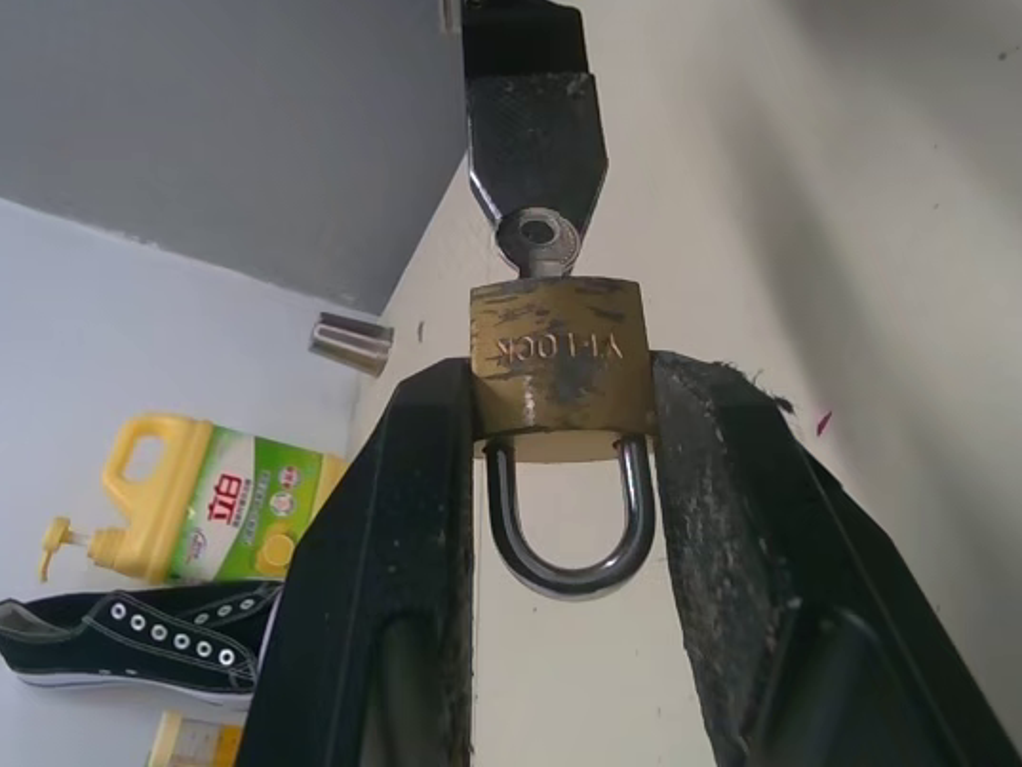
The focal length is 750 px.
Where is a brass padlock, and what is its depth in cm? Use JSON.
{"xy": [560, 353], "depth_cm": 9.7}
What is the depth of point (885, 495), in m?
0.157
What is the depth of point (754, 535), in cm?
6.4
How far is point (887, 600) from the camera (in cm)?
6.1
